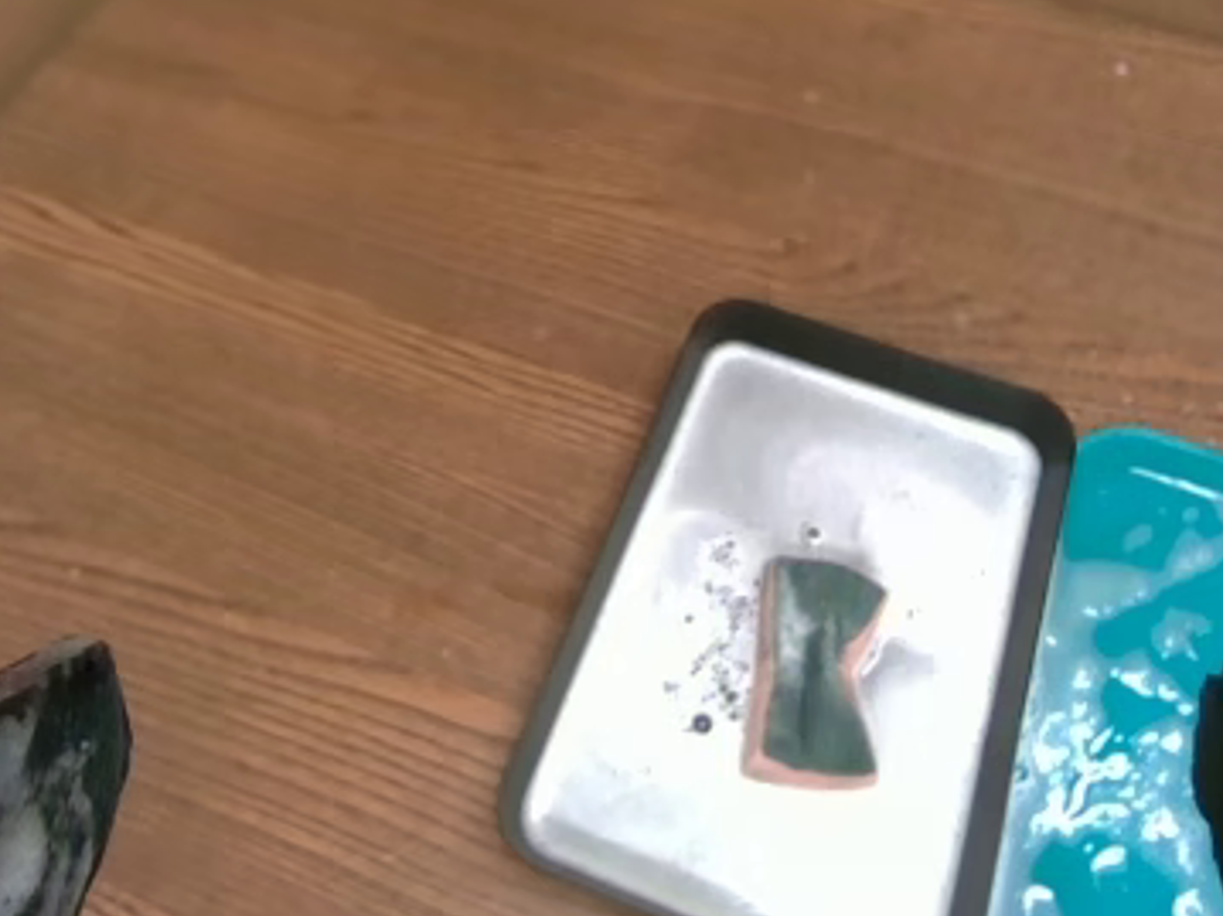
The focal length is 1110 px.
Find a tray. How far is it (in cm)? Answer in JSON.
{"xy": [846, 454], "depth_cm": 53.6}
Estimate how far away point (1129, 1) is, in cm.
71.1
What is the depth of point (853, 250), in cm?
61.3
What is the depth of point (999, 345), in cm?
58.2
